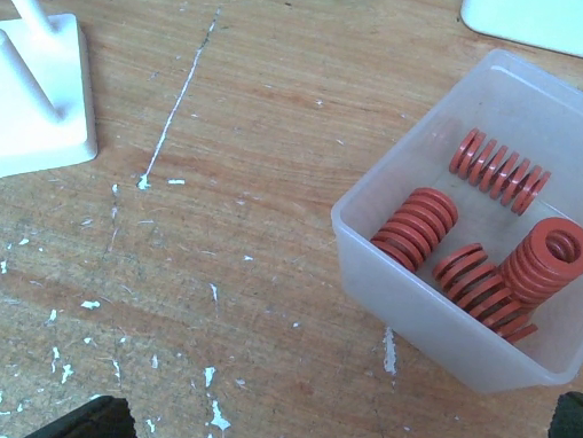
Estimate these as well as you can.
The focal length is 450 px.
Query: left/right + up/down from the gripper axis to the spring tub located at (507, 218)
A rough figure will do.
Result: Move the gripper 4 inches to the right and 1 inch down.
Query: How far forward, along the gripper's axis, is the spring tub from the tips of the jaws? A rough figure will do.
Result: 7 inches along the approach axis.
